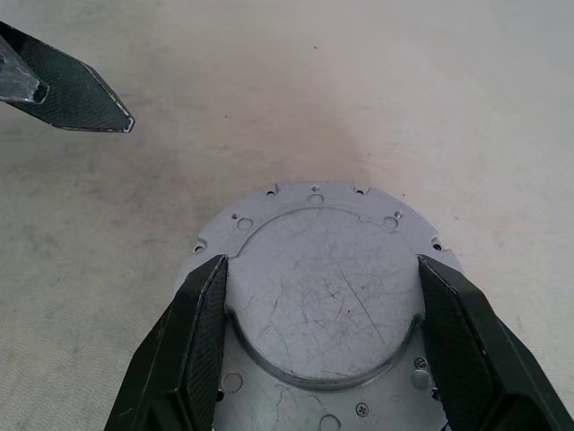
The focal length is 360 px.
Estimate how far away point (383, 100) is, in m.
0.197
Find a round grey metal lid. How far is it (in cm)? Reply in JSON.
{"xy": [324, 300], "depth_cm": 9.5}
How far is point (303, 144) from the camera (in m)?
0.174
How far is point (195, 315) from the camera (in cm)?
7.5
